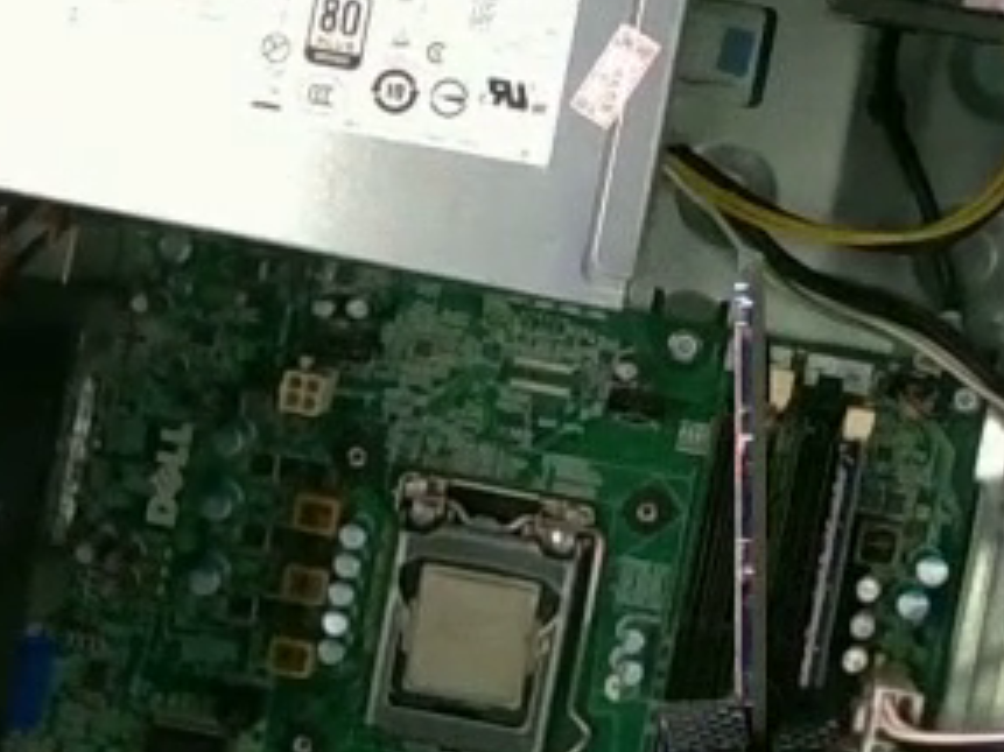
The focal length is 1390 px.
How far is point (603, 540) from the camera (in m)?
0.347
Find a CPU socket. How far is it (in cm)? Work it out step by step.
Pixel: (474, 655)
Edges: (459, 750), (500, 534)
Apparent size = sqrt((500 - 459)^2 + (750 - 534)^2) = 220 px
True size: about 5.5 cm
Distance = focal length * true size / apparent size = 1390 * 5.5 / 220 = 34.8 cm
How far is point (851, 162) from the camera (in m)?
0.362
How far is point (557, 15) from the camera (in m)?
0.211
